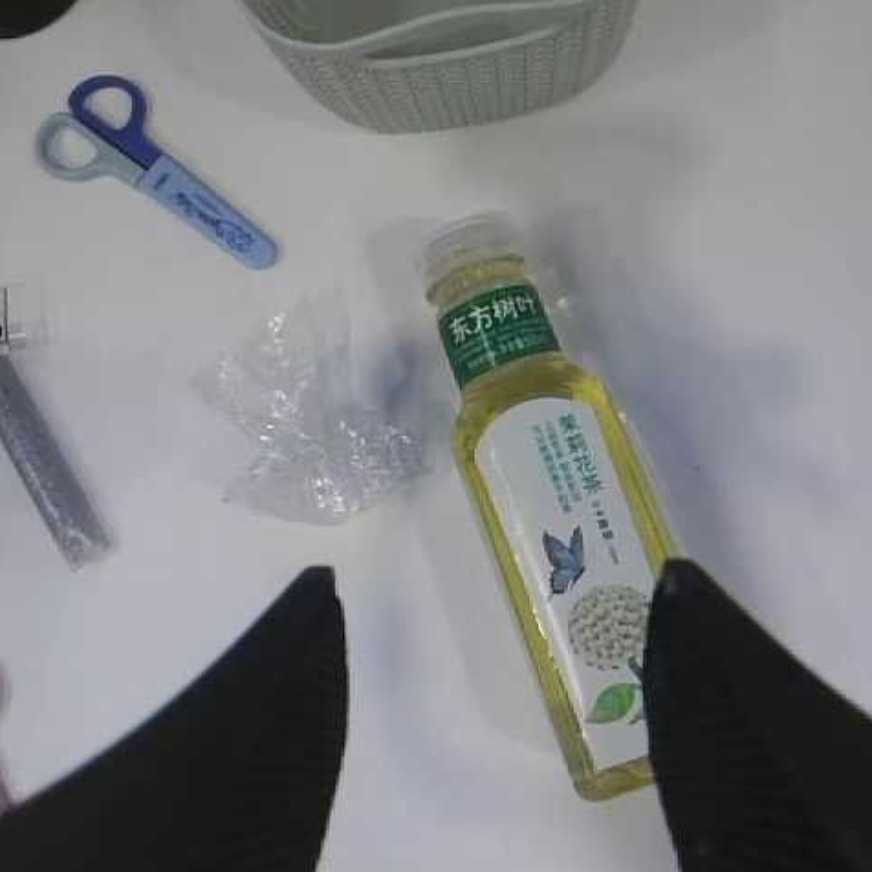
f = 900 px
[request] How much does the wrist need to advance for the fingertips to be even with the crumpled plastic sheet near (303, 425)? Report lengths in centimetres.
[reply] 23.6 cm ahead.
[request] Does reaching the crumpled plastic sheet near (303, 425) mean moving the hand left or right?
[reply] Going by the photo, left.
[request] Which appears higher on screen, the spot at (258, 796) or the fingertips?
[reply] The fingertips are higher in the photo.
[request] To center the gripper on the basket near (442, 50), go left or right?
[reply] Left.
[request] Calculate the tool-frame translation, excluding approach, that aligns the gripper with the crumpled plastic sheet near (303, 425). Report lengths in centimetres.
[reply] It's 7.3 cm left and 9.0 cm down.
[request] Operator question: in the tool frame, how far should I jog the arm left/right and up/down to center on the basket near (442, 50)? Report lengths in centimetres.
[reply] Shift 1.2 cm left and 5.5 cm up.
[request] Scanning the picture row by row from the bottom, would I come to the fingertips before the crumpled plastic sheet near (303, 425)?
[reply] Yes.
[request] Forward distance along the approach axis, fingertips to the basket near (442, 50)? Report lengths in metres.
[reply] The basket near (442, 50): 0.232 m.
